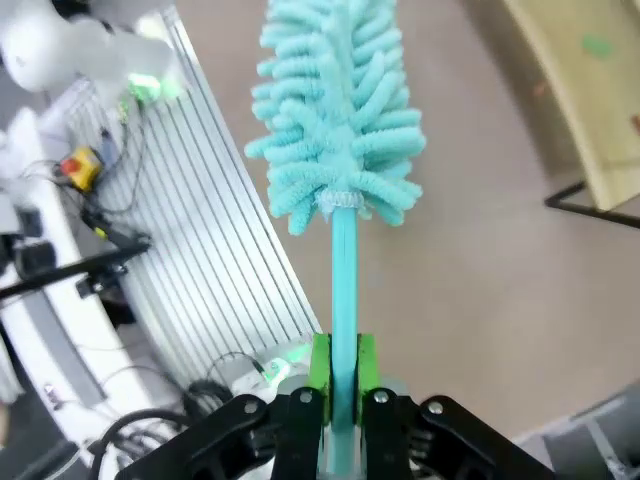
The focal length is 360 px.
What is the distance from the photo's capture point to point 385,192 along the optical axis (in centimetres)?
12.5

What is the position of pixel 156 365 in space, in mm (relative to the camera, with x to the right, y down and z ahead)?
(-421, 304, 844)

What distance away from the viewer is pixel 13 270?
771 mm

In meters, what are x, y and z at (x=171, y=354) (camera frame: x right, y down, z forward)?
(-0.368, 0.265, 0.830)

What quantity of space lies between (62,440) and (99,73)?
137.3 cm

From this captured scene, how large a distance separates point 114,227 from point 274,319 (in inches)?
17.67

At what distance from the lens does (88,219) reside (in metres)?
0.790

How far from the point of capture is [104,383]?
2.582ft

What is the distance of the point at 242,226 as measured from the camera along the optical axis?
2.342 feet

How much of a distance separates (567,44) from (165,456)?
44.1cm

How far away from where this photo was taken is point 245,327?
0.757 metres

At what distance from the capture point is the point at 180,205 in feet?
2.421

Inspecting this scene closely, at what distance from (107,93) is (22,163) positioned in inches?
14.08

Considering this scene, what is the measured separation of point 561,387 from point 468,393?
173 mm

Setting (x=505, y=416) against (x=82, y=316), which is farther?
(x=82, y=316)

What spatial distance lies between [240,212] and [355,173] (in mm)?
612

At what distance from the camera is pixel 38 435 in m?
1.086

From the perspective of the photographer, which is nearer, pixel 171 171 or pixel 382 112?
pixel 382 112

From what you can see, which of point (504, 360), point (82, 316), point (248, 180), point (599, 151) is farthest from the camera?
point (82, 316)

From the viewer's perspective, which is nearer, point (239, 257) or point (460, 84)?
point (460, 84)

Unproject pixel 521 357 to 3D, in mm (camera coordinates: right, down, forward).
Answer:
(324, 173, 497)

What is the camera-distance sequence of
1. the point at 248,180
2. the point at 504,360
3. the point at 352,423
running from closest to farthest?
the point at 352,423 < the point at 504,360 < the point at 248,180

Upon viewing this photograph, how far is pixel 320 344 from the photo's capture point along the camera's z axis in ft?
0.433
